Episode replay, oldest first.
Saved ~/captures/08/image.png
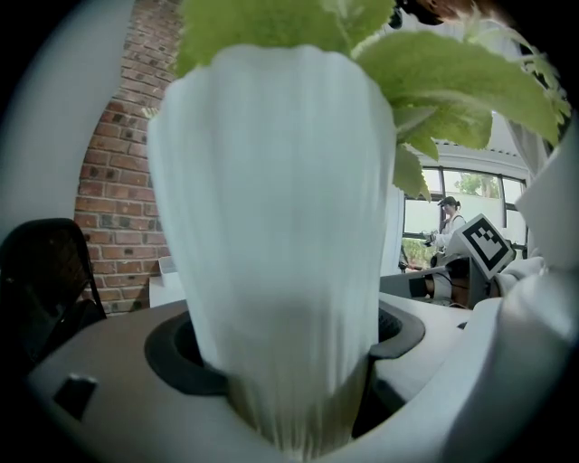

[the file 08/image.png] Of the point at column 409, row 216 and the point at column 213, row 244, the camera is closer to the point at column 213, row 244.
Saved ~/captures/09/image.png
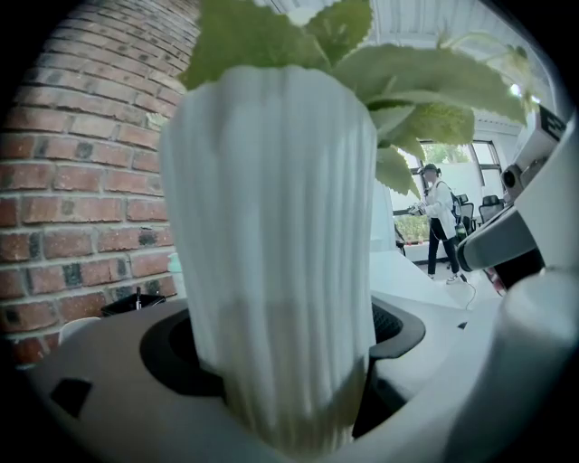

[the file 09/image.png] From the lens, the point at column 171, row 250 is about 27.2cm away.
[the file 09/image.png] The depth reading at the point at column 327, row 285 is 6.7cm.
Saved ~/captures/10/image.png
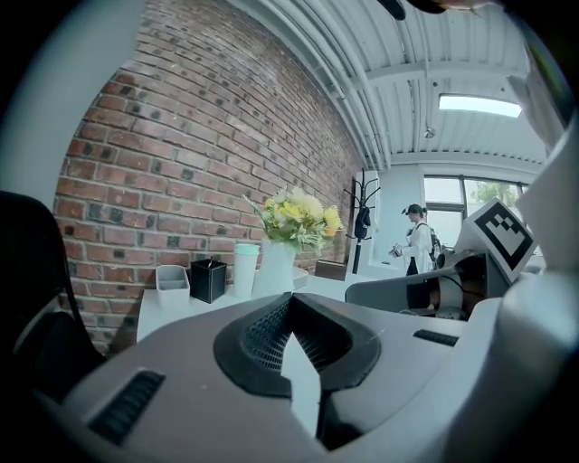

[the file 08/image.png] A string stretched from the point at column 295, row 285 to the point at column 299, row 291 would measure 0.4cm.
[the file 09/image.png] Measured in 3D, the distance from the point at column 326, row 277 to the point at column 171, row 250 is 37.3cm.
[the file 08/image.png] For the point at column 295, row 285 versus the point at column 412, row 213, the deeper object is the point at column 412, row 213.
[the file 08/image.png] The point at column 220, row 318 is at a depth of 6.0cm.
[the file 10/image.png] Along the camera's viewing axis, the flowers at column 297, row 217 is 25.7cm out.
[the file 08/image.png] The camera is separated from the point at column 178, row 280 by 42.7cm.
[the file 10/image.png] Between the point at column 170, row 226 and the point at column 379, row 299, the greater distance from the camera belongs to the point at column 170, row 226.
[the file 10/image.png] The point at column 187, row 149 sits 38.1cm from the camera.
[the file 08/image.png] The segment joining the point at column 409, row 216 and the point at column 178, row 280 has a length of 347.5cm.
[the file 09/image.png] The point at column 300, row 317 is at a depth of 6.4cm.
